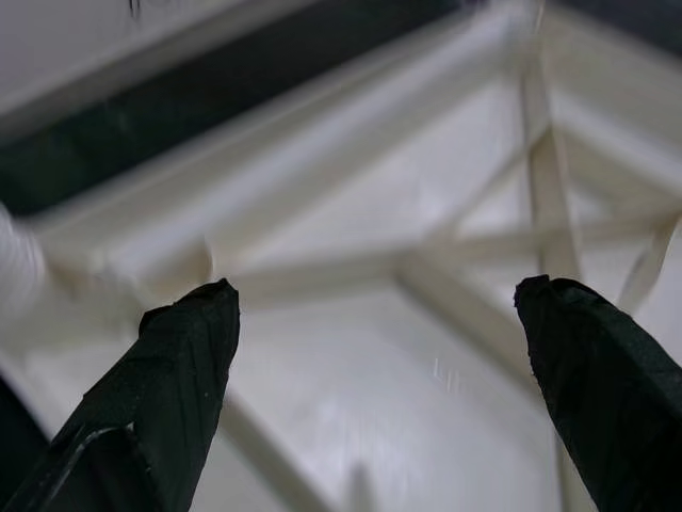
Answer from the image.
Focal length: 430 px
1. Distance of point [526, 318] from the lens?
9.6 cm from the camera.
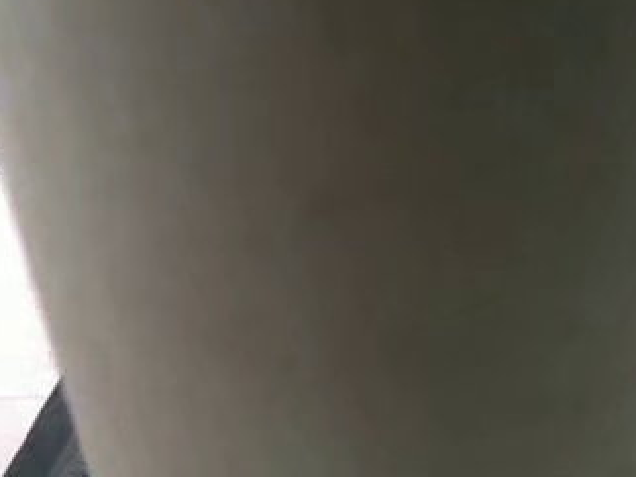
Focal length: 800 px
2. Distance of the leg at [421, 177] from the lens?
3.7 cm from the camera.
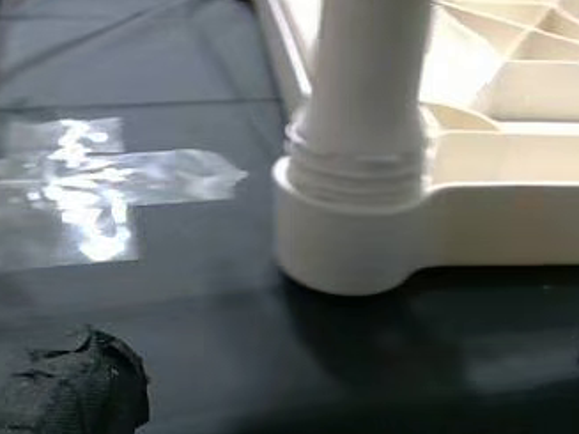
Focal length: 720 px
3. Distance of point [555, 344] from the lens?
23.9 cm from the camera.
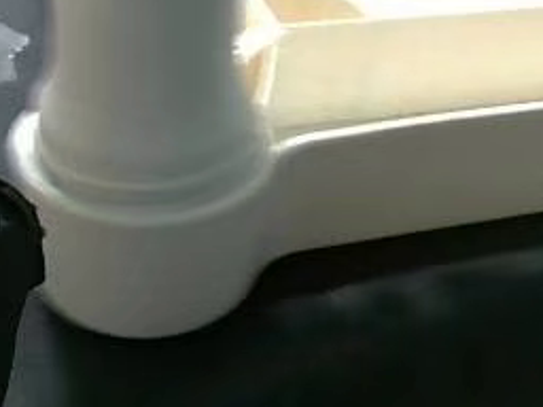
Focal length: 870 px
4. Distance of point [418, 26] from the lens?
23.0 cm from the camera.
